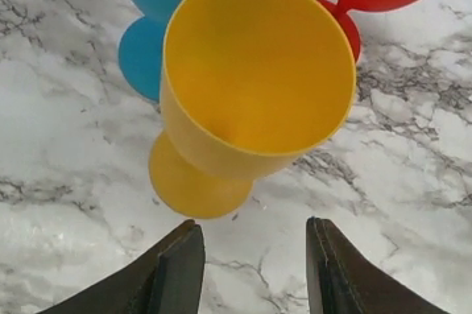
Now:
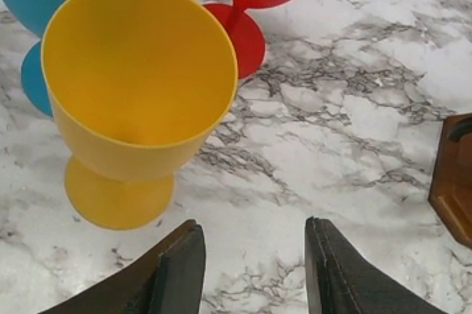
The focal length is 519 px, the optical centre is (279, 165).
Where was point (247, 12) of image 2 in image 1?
[349, 12]
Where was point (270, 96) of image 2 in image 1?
[360, 101]
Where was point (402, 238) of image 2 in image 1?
out of view
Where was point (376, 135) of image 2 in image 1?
[462, 154]
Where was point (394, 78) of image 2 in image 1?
out of view
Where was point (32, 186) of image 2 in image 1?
[117, 163]
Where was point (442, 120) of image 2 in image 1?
out of view
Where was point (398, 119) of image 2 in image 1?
out of view
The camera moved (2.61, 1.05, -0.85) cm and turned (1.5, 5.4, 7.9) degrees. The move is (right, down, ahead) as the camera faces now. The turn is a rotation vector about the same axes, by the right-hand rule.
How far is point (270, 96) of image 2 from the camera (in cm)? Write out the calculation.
Same point in image 1: (360, 101)
Lens distortion: small
Corrected for the turn = (360, 101) rotated by (-1.5, -5.4, -7.9) degrees = (302, 108)
Disparity in x = 302 - 270 = 32 px
Pixels from centre = 302 - 279 = 23 px
Depth = (focal length * move right - pixels from centre * move ahead) / disparity = (519 * 2.61 - 23 * (-0.85)) / 32 = (1354.59 - (-19.55)) / 32 = 1374.14 / 32 = 42.9 cm
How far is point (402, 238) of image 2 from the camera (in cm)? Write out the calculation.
Same point in image 1: out of view, so can't triangulate
Depth: about 43.0 cm
